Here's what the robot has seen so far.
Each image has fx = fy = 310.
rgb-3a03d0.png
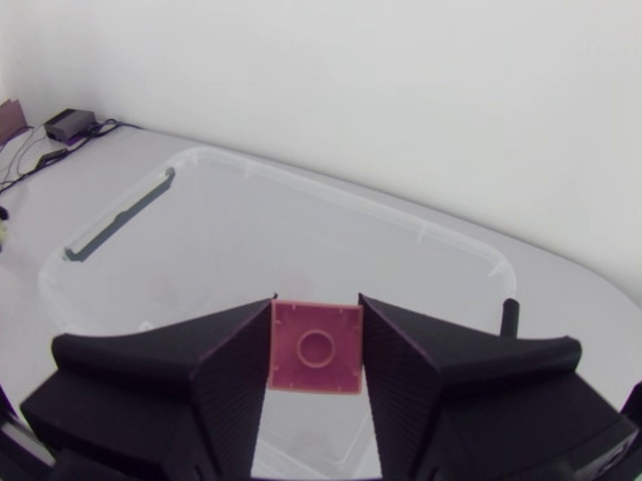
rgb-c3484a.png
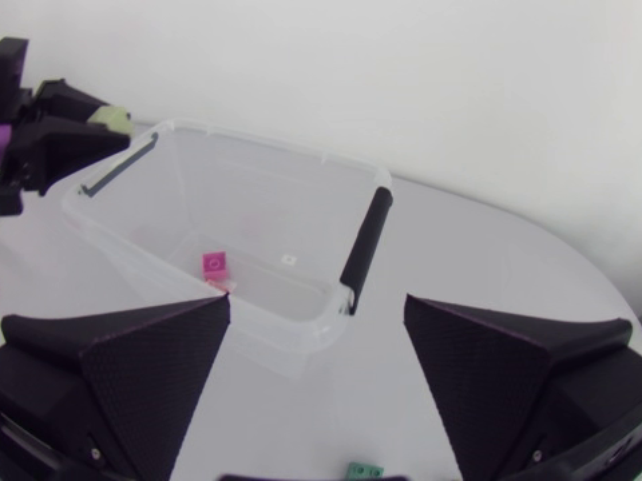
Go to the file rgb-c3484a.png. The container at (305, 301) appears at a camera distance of 38 cm.
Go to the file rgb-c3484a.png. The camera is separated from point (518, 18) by 30 cm.
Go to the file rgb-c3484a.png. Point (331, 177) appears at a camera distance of 30 cm.
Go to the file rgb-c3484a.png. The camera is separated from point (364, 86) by 48 cm.
